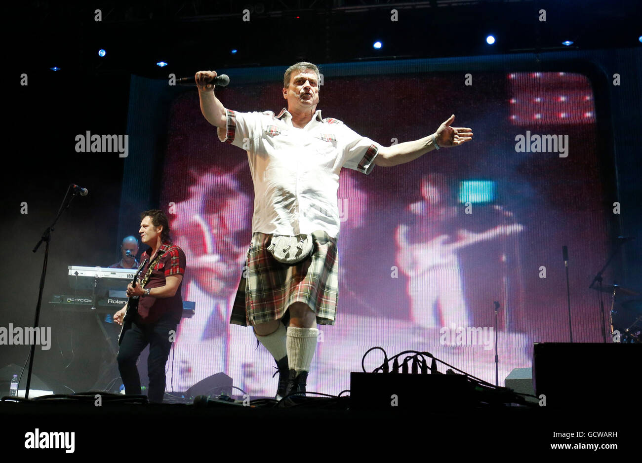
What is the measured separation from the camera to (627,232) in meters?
6.62

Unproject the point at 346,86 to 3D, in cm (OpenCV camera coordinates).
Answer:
(33, -187, 743)

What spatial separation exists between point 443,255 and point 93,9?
4911 mm

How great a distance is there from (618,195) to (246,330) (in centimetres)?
468

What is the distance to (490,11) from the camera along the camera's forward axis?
6156mm

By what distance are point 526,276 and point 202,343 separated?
3.97 meters

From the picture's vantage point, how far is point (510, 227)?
6945 mm

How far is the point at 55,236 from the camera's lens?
6.87 meters

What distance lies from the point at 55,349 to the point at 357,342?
3.45m

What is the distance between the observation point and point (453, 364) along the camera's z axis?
664 cm

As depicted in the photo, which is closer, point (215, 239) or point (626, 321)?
point (626, 321)

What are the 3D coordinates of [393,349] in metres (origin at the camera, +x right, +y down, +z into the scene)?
(0.86, 1.40, 6.88)

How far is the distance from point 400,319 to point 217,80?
15.6 feet

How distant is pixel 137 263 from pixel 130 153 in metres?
1.47

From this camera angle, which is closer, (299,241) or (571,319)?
(299,241)

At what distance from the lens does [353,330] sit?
693 centimetres

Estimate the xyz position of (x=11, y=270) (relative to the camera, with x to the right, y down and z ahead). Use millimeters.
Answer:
(-3604, 457, 6734)

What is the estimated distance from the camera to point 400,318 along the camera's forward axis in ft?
22.5

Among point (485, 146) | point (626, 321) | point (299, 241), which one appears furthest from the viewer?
point (485, 146)

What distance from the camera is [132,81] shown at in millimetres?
7211

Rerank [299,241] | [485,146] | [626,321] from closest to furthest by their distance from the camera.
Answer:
[299,241] < [626,321] < [485,146]

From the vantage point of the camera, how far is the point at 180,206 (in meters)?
7.47
